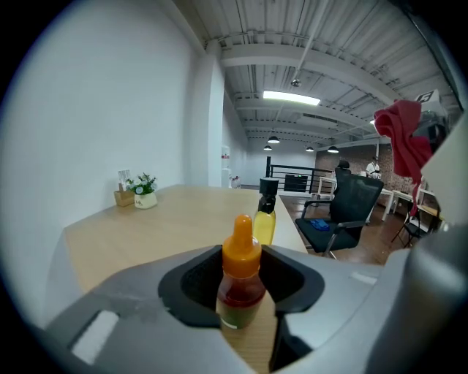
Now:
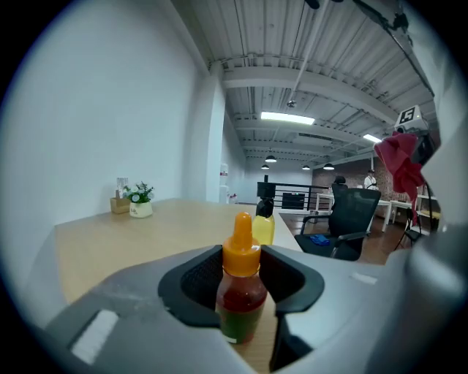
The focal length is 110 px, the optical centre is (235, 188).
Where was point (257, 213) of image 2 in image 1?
[259, 209]
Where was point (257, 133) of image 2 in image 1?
[259, 112]
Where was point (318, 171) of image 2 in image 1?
[322, 153]
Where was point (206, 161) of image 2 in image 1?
[207, 145]
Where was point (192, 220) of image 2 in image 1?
[196, 208]
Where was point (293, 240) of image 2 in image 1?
[294, 229]
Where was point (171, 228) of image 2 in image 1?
[176, 217]
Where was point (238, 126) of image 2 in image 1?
[238, 105]
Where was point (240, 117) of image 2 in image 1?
[240, 97]
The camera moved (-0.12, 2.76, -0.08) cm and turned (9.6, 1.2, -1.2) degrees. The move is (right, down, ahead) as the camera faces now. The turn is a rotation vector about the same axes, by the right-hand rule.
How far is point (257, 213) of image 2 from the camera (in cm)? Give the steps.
Match in image 1: (259, 209)
Lens distortion: small
Without the rotation = (259, 209) rotated by (-9.6, -1.2, 1.2) degrees = (257, 229)
Shift in y = 229 - 213 = 16 px
Pixels from centre = 229 - 188 = 41 px
Depth = (focal length · move down - pixels from centre · move ahead) / shift = (110 · 2.76 - 41 · (-0.08)) / 16 = (303.6 - (-3.28)) / 16 = 306.88 / 16 = 19.2 cm
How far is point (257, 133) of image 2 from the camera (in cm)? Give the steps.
Match in image 1: (259, 112)
Lens distortion: too large to triangulate
Depth by eye ≈ 396.0 cm
